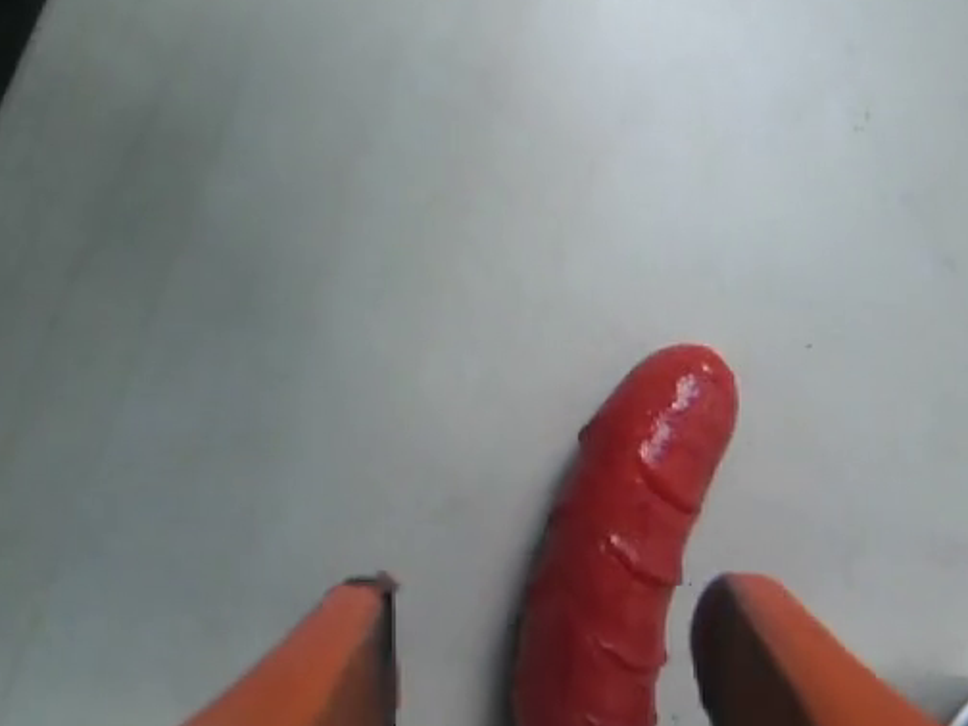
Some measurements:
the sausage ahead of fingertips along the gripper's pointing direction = 1.6 in.
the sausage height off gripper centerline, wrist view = Down 1.2 in.
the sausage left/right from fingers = Right 0.2 in.
